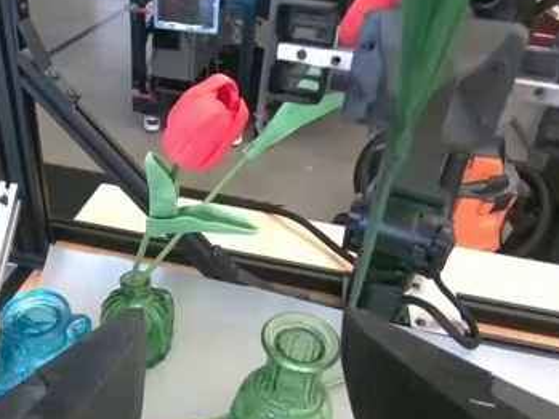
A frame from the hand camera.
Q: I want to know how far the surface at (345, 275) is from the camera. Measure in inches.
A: approximately 22.5 inches
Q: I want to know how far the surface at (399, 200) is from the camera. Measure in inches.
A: approximately 18.5 inches
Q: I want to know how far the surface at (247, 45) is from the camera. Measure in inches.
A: approximately 97.7 inches
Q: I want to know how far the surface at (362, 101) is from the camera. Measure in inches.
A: approximately 11.1 inches
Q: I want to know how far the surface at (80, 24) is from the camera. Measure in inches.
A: approximately 144.8 inches
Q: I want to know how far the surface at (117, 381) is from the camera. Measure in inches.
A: approximately 2.9 inches
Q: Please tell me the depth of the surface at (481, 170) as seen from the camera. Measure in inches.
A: approximately 67.0 inches
